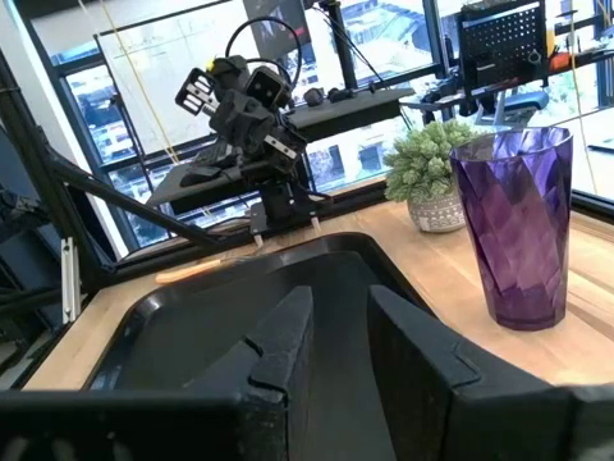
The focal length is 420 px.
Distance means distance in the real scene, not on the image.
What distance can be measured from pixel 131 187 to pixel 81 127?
2.003 feet

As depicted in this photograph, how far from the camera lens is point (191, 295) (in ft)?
2.021

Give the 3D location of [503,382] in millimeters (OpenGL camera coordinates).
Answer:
(29, -22, -60)

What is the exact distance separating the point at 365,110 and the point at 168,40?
263.0 centimetres

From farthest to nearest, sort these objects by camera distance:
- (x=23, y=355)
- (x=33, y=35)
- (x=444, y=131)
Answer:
1. (x=33, y=35)
2. (x=23, y=355)
3. (x=444, y=131)

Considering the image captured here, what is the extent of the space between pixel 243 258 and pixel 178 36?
308.3 centimetres

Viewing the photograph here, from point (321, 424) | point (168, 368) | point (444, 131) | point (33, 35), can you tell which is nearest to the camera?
point (321, 424)

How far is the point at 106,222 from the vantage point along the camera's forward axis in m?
3.418

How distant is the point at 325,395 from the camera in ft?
1.157

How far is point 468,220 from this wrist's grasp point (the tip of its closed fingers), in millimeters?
272

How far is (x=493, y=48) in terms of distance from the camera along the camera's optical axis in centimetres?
229.9

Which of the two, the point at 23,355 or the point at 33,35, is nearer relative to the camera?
the point at 23,355

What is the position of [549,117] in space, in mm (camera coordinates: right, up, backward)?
(1920, 898, -3281)

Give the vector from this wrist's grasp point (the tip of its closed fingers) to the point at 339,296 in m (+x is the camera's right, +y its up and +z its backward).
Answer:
(0.029, -0.060, -0.388)

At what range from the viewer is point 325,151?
3.382 meters

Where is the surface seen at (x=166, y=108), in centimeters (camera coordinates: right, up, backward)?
(-113.2, 98.7, -334.1)

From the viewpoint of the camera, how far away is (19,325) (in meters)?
2.931

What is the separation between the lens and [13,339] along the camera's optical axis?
298.8 centimetres

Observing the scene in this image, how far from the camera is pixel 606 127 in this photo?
3.391m

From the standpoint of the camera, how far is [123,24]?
312.3 centimetres

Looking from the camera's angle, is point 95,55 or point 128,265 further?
point 95,55

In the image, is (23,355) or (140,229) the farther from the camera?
(140,229)

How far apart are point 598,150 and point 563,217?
3.608 meters

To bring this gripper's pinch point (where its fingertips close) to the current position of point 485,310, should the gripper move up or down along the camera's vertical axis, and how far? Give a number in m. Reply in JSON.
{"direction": "down", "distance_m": 0.058}

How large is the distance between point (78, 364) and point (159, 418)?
57.7 cm

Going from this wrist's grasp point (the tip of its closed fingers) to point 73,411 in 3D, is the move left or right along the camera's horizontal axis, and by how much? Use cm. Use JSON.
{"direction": "left", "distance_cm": 2.9}

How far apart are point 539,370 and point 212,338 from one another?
1.102 feet
